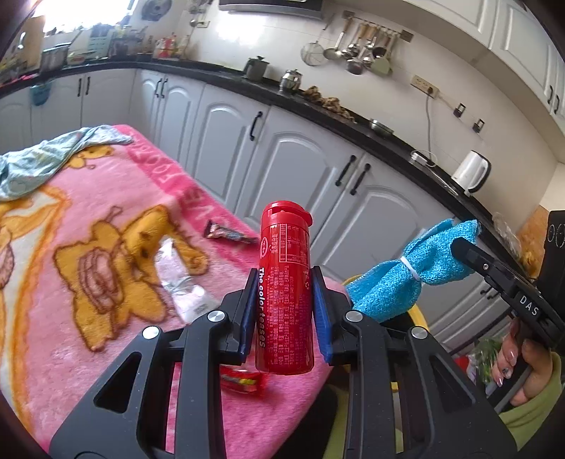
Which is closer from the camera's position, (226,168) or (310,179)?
(310,179)

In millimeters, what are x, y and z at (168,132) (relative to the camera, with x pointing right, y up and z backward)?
(-672, 540, -1074)

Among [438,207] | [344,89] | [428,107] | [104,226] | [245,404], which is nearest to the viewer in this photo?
[245,404]

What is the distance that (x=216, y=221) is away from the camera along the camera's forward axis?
346mm

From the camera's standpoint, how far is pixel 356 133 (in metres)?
0.63

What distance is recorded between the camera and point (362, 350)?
0.194ft

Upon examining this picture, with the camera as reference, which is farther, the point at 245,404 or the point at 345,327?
the point at 245,404

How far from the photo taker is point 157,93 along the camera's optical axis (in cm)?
98.9

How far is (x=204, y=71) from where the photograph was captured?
0.81 metres

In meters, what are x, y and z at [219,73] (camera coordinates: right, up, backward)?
(-0.352, 0.848, -0.967)

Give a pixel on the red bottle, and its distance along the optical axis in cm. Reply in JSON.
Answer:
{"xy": [285, 289], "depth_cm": 9.5}

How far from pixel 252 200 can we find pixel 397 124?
0.89 m

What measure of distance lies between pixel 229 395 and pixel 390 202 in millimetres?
715

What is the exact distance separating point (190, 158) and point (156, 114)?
17.38 inches

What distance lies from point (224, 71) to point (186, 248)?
141.8 centimetres

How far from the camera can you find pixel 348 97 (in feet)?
3.48

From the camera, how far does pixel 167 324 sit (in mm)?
192

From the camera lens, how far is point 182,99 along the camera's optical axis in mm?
929
